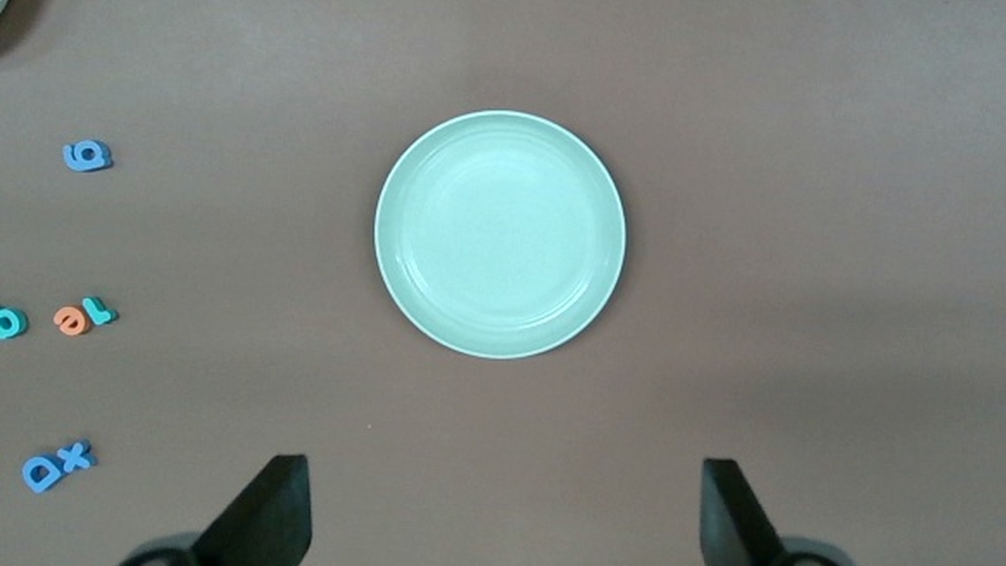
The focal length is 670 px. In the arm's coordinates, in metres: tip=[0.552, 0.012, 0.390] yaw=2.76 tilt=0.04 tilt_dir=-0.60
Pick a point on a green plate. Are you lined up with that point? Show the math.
Green plate: at (501, 218)
Where the gripper would land: (557, 253)
Error right in the picture ≈ -0.045 m
Error up in the picture ≈ 0.029 m
Picture right, in the arm's axes = (cos(yaw), sin(yaw)) = (cos(2.76), sin(2.76)) = (-0.928, 0.372)
Picture up, in the arm's axes = (-sin(yaw), cos(yaw)) = (-0.372, -0.928)
Move = error right * picture right + error up * picture up = -0.045 * (-0.928, 0.372) + 0.029 * (-0.372, -0.928) = (0.031, -0.044) m
Goal = tip + move = (0.552, 0.012) + (0.031, -0.044) = (0.583, -0.032) m
Distance to move = sqrt(0.031^2 + (-0.044)^2) = 0.054 m
Lined up (within 0.02 m)? 0.054 >= 0.02, so no
